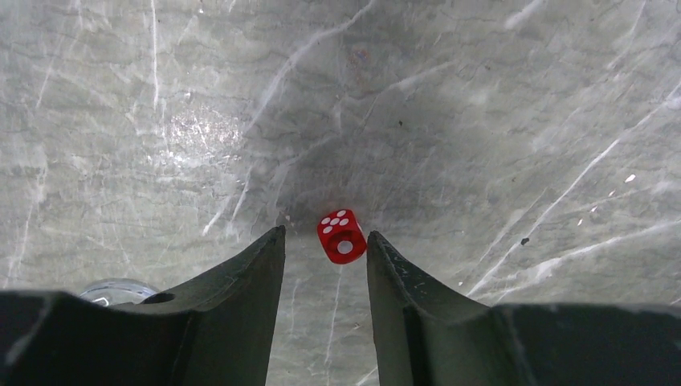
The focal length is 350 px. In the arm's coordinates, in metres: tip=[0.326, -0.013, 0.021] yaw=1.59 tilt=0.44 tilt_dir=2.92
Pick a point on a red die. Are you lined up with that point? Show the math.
Red die: at (339, 231)
Going straight down, the gripper lands at: (325, 235)
Offset right in the image ≈ 0.006 m
Offset up in the image ≈ 0.004 m
Image right, in the arm's axes = (cos(yaw), sin(yaw)) = (cos(1.59), sin(1.59)) = (-0.019, 1.000)
Image up, in the arm's axes = (-sin(yaw), cos(yaw)) = (-1.000, -0.019)
Move = offset right × image right + offset up × image up = 0.006 × (-0.019, 1.000) + 0.004 × (-1.000, -0.019) = (-0.004, 0.006) m
Goal = tip + move = (0.326, -0.013) + (-0.004, 0.006) = (0.322, -0.007) m
Distance to move = √((-0.004)² + 0.006²) = 0.007 m
Lined up (within 0.02 m)? 0.007 < 0.02, so yes
